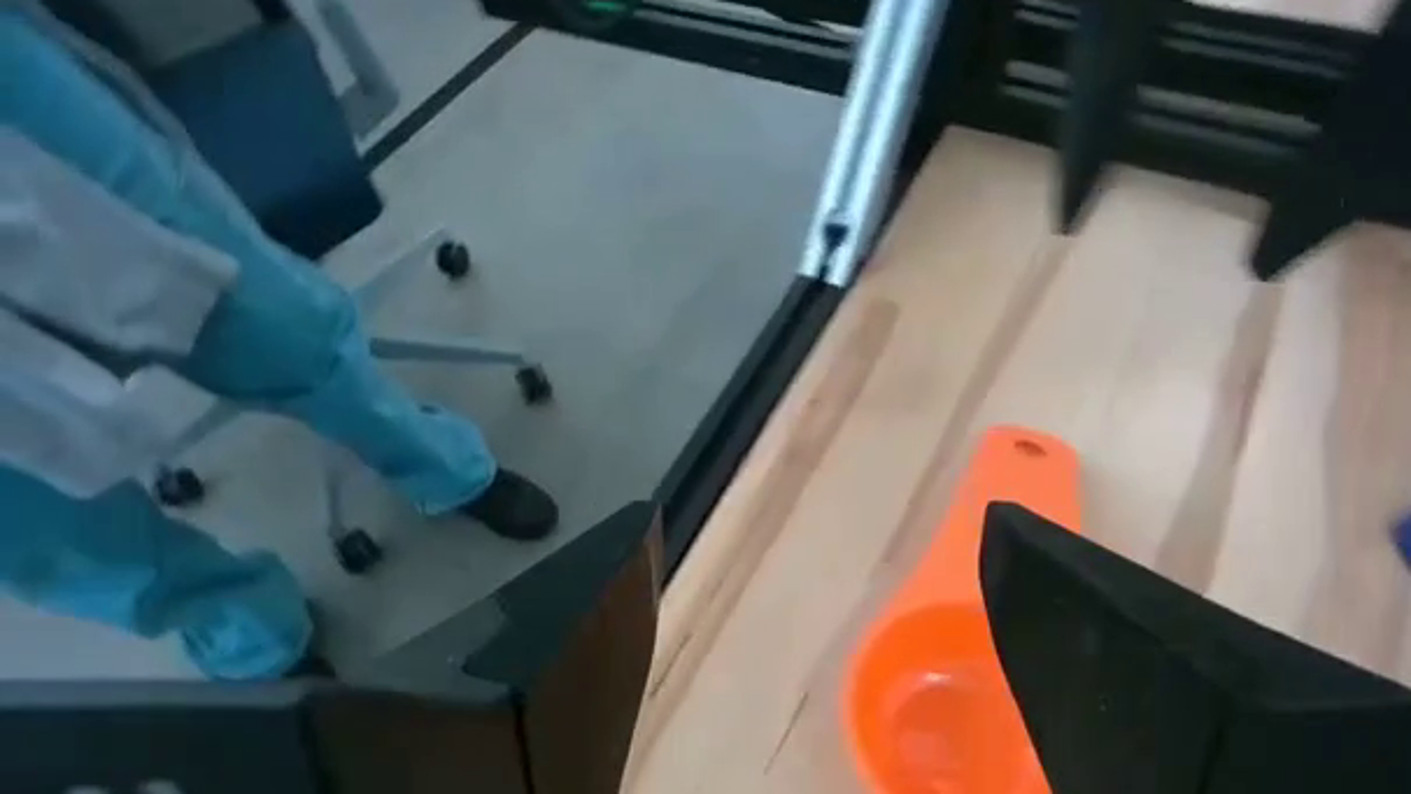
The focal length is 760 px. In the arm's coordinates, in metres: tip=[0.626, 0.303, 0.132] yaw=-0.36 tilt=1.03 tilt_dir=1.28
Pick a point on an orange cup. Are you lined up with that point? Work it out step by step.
Orange cup: at (946, 681)
Where the gripper would land, going straight down: (844, 713)
Error right in the image ≈ 0.026 m
Error up in the image ≈ 0.012 m
Image right, in the arm's axes = (cos(yaw), sin(yaw)) = (cos(-0.36), sin(-0.36)) = (0.936, -0.352)
Image up, in the arm's axes = (-sin(yaw), cos(yaw)) = (0.352, 0.936)
Move = error right * image right + error up * image up = 0.026 * (0.936, -0.352) + 0.012 * (0.352, 0.936) = (0.029, 0.002) m
Target = tip + move = (0.626, 0.303) + (0.029, 0.002) = (0.655, 0.305) m
Length of the move = sqrt(0.029^2 + 0.002^2) = 0.029 m
Lined up (within 0.02 m)? 0.029 >= 0.02, so no
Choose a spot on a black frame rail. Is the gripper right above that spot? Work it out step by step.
Black frame rail: at (769, 355)
Where the gripper would land, going straight down: (844, 713)
Error right in the image ≈ -0.018 m
Error up in the image ≈ 0.136 m
Image right, in the arm's axes = (cos(yaw), sin(yaw)) = (cos(-0.36), sin(-0.36)) = (0.936, -0.352)
Image up, in the arm's axes = (-sin(yaw), cos(yaw)) = (0.352, 0.936)
Move = error right * image right + error up * image up = -0.018 * (0.936, -0.352) + 0.136 * (0.352, 0.936) = (0.031, 0.134) m
Target = tip + move = (0.626, 0.303) + (0.031, 0.134) = (0.657, 0.437) m
Length of the move = sqrt(0.031^2 + 0.134^2) = 0.138 m
Lined up (within 0.02 m)? 0.138 >= 0.02, so no
